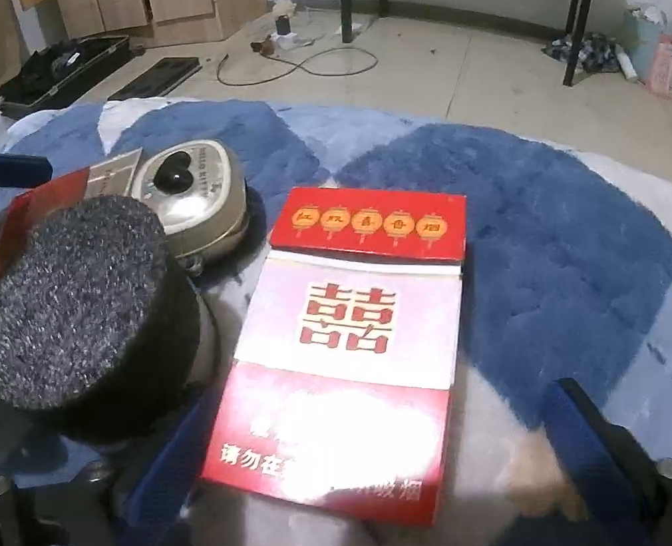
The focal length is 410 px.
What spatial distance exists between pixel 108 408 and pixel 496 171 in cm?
16.1

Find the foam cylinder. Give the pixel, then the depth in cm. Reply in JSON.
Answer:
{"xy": [91, 319], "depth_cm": 8.9}

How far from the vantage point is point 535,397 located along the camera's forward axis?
0.345 feet

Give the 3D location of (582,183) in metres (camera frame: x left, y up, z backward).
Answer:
(-0.101, 0.037, -0.145)

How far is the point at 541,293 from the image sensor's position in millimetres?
124

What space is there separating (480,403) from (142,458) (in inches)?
3.48

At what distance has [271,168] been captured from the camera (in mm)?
179

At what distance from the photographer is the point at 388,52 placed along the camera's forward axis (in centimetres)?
126.5

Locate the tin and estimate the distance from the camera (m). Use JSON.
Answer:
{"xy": [197, 200], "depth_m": 0.139}

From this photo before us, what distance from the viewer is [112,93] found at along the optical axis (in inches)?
51.69

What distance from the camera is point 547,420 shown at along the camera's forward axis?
0.319ft

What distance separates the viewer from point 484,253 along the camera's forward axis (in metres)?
0.136

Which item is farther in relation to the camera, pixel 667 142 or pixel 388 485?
pixel 667 142

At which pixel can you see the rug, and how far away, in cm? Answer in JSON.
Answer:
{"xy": [610, 279], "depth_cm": 12.1}

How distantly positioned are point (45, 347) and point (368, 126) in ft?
0.539

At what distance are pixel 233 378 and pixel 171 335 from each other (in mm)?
20

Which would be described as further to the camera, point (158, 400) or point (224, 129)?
point (224, 129)

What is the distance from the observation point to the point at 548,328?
0.117m

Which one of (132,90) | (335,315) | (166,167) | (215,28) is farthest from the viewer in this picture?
(215,28)

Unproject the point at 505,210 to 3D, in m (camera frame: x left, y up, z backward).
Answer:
(-0.064, 0.024, -0.145)
